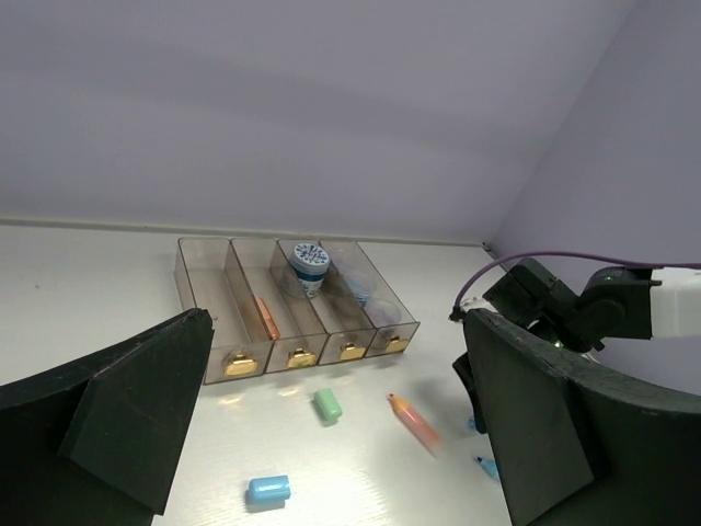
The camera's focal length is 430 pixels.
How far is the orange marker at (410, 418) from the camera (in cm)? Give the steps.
Real span: about 8.9 cm
Edge pixels: (388, 395), (436, 445)
Apparent span = sqrt((436 - 388)^2 + (445 - 395)^2) = 69 px
Distance from the camera = focal length * real span / apparent span = 430 * 8.9 / 69 = 55.5 cm
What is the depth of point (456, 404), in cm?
62.9
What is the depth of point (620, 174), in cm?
86.0
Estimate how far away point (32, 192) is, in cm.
65.4
